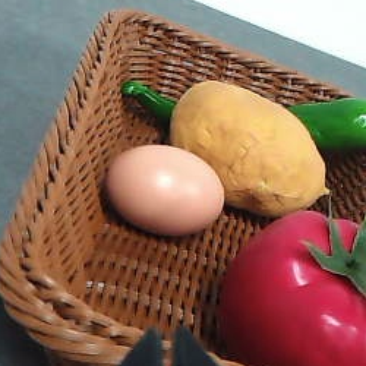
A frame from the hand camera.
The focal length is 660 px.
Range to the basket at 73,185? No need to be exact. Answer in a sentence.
The camera is 27 centimeters from the basket at 73,185.
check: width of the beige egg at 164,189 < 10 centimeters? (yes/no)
Yes
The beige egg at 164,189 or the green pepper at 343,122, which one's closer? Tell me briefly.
Closer: the beige egg
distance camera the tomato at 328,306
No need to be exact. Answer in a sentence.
It's roughly 24 centimeters from the lens.
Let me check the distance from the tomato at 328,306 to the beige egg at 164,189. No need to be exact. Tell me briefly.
Looks like 10 centimeters.
